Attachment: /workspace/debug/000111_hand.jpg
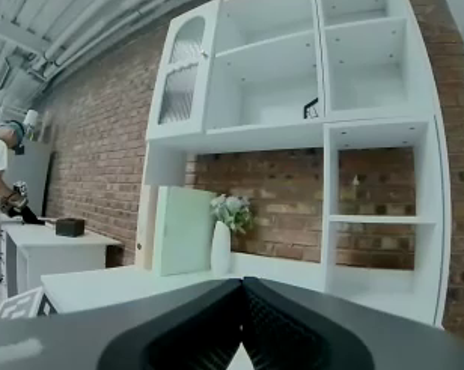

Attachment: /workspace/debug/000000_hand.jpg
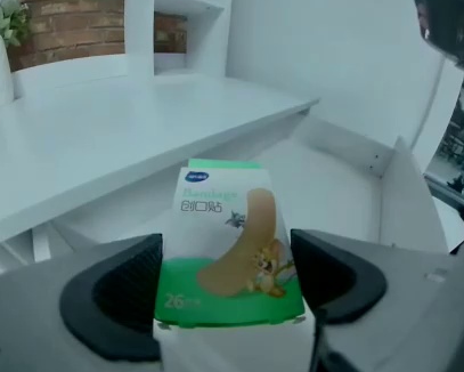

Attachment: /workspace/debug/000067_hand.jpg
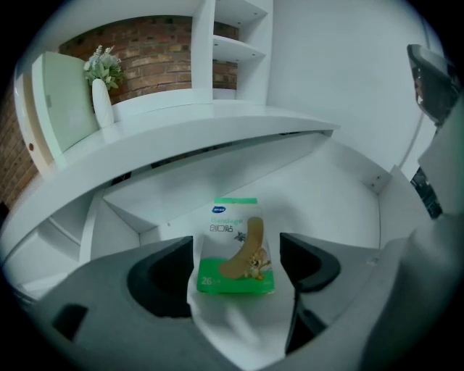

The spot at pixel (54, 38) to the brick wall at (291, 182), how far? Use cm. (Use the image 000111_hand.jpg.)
348 centimeters
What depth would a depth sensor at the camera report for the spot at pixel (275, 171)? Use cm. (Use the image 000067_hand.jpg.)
23 centimeters
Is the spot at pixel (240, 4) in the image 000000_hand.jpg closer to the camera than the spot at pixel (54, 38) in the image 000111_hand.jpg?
Yes
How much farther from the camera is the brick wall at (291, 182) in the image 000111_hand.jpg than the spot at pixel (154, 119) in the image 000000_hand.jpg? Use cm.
73 centimeters
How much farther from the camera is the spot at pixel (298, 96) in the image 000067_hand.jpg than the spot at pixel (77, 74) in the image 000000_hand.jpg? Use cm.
19 centimeters
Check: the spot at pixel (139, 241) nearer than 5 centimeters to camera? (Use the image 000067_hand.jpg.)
No
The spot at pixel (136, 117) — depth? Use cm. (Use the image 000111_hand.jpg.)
151 centimeters
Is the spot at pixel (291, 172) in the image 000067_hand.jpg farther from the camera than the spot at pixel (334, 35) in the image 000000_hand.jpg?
No
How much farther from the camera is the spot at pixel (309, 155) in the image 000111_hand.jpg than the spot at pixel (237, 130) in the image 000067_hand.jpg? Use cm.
81 centimeters
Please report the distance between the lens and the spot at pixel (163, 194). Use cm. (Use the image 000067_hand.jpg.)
11 centimeters
